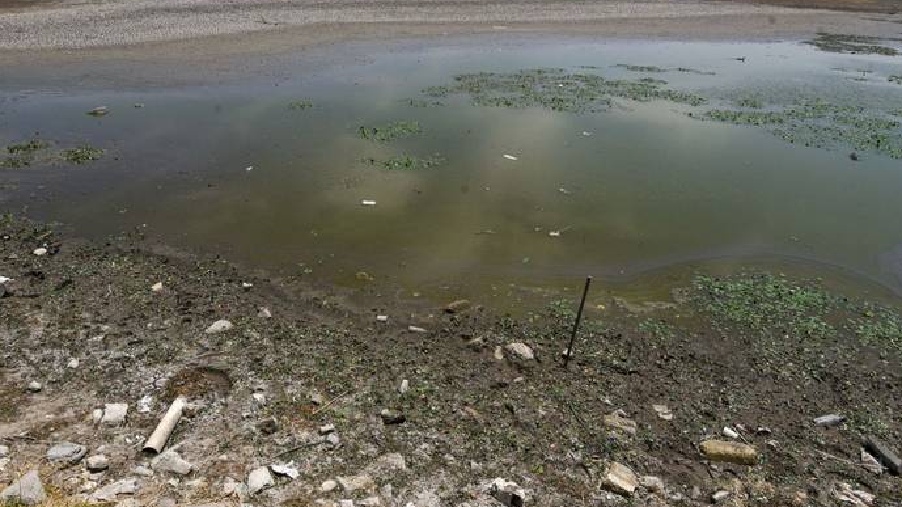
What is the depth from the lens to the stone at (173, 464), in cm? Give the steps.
Edges: (152, 459), (195, 468)
Physical size across the view ≈ 37.9 cm
Size in the image = sqrt((195 - 152)^2 + (468 - 459)^2) = 44 px
Focal length ≈ 600 px
Distance = focal length * physical size / size in the image = 600 * 37.9 / 44 = 516.8 cm
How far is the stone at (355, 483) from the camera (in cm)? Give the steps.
Edges: (338, 485), (373, 481)
Physical size across the view ≈ 30.1 cm
Size in the image = sqrt((373 - 338)^2 + (485 - 481)^2) = 35 px
Distance = focal length * physical size / size in the image = 600 * 30.1 / 35 = 516.0 cm
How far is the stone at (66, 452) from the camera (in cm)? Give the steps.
Edges: (45, 452), (86, 452)
Physical size across the view ≈ 35.5 cm
Size in the image = 86 - 45 = 41 px
Distance = focal length * physical size / size in the image = 600 * 35.5 / 41 = 519.5 cm
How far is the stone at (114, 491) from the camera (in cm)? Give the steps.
Edges: (91, 500), (138, 482)
Physical size across the view ≈ 40.6 cm
Size in the image = sqrt((138 - 91)^2 + (500 - 482)^2) = 50 px
Distance = focal length * physical size / size in the image = 600 * 40.6 / 50 = 487.2 cm
